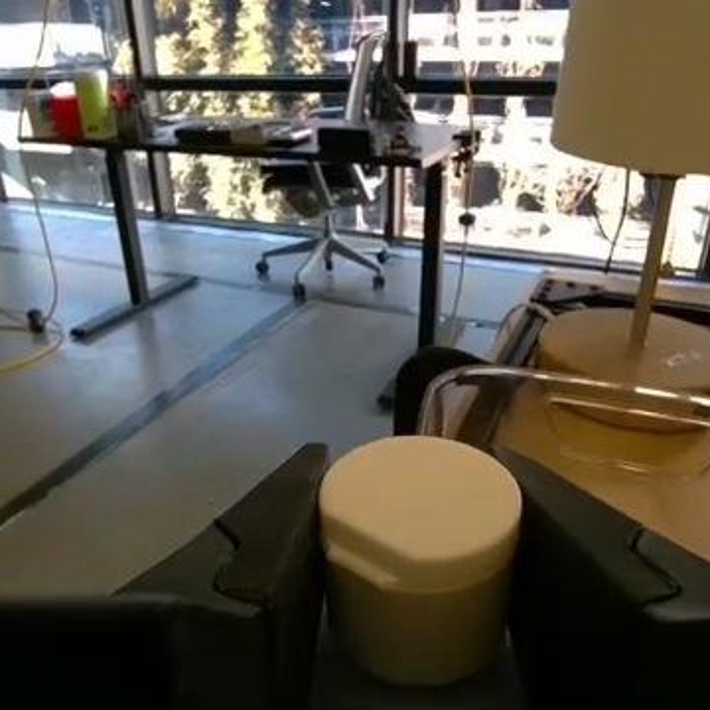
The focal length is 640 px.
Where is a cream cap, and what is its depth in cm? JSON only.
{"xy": [419, 553], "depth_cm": 7.7}
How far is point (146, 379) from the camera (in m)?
2.234
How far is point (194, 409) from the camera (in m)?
2.067
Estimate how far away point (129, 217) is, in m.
2.630
